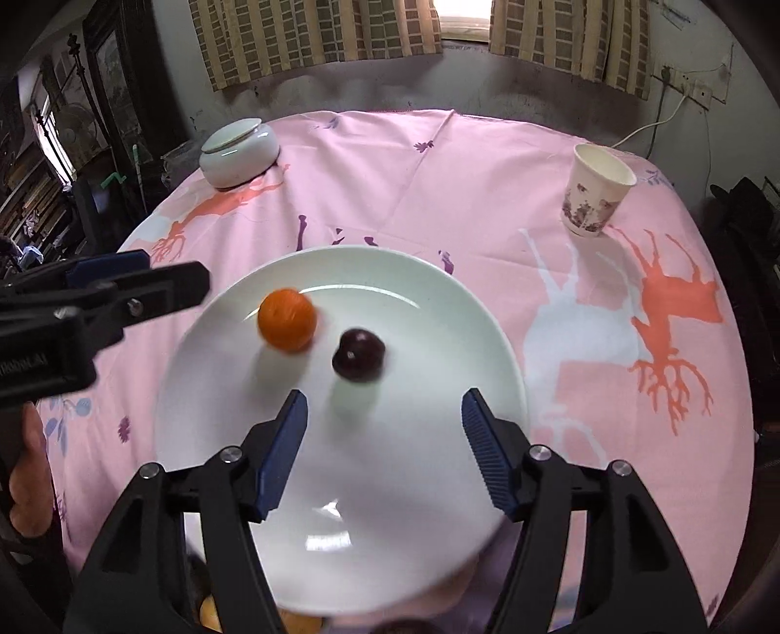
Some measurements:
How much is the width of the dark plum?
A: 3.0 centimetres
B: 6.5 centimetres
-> A
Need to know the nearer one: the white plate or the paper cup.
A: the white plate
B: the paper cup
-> A
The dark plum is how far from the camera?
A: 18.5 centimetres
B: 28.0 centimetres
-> A
